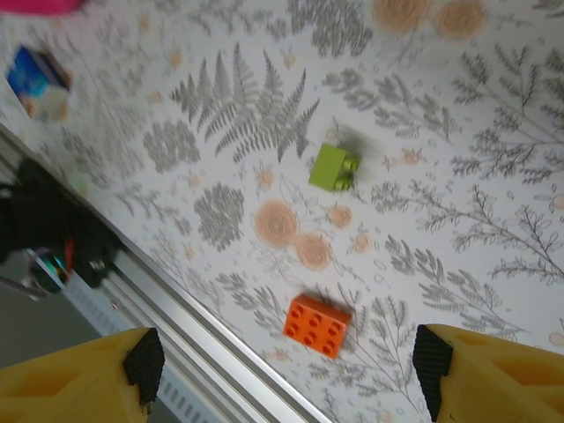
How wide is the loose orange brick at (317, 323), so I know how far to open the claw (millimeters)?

About 49 mm.

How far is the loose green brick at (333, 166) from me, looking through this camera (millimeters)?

About 244 mm.

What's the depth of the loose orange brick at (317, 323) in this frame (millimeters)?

About 266 mm.

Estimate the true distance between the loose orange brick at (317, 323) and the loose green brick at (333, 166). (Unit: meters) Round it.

About 0.12 m.

